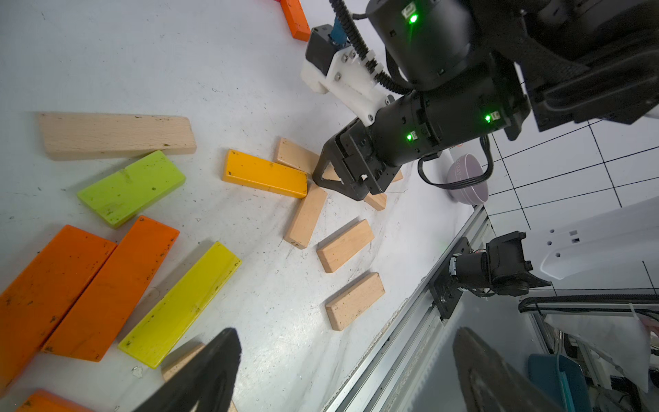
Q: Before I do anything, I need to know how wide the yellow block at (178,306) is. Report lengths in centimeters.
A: 2.9 cm
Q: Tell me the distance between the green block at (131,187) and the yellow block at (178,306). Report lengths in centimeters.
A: 9.3 cm
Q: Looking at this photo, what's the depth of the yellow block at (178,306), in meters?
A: 0.177 m
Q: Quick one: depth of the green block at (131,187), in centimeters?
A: 17.7 cm
